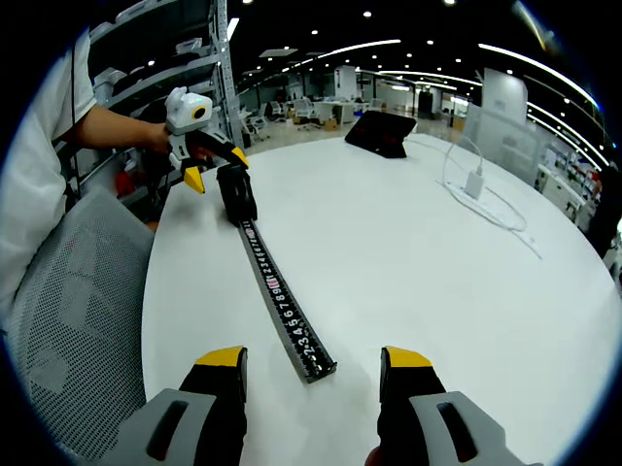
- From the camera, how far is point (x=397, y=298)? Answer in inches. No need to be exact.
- I'd say 8 inches.
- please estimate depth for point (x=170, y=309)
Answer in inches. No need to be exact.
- Point (x=170, y=309) sits about 7 inches away.
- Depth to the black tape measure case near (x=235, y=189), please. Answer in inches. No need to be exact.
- The camera is 10 inches from the black tape measure case near (x=235, y=189).
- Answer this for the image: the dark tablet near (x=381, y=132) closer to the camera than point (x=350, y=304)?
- nope
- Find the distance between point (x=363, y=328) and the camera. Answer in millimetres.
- About 171 millimetres from the camera.
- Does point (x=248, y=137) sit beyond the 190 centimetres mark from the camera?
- yep
